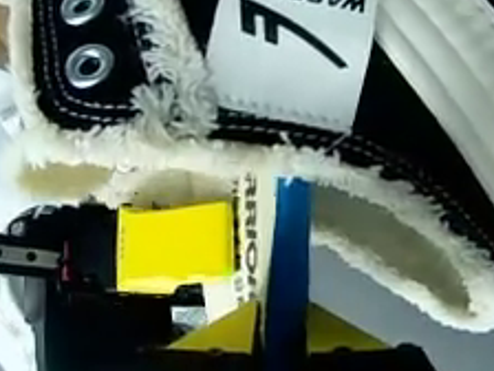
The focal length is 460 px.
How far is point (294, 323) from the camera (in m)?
0.089
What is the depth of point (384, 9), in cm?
9.4
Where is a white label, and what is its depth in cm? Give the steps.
Location: (292, 34)
Edges: (213, 26), (367, 57)
Size in pixels = √((367 − 213)² + (57 − 26)²) = 157 px
Actual size ≈ 3.2 cm
Depth = focal length × actual size ÷ size in pixels = 460 × 3.2 ÷ 157 = 9.4 cm
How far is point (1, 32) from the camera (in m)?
1.754
